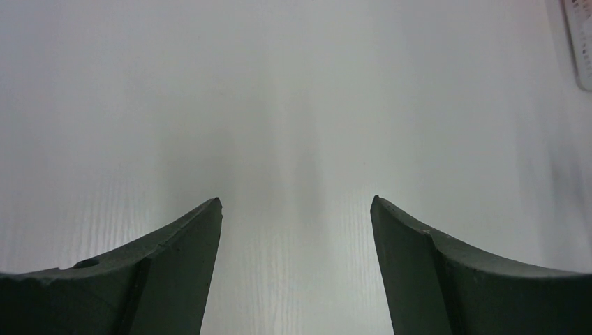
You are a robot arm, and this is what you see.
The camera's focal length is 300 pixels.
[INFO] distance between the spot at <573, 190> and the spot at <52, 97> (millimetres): 646
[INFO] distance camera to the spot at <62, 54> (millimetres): 222
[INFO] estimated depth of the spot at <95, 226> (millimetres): 214
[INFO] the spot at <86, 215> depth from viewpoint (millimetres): 213
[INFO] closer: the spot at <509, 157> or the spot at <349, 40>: spot at <349, 40>
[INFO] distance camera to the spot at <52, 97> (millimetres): 215
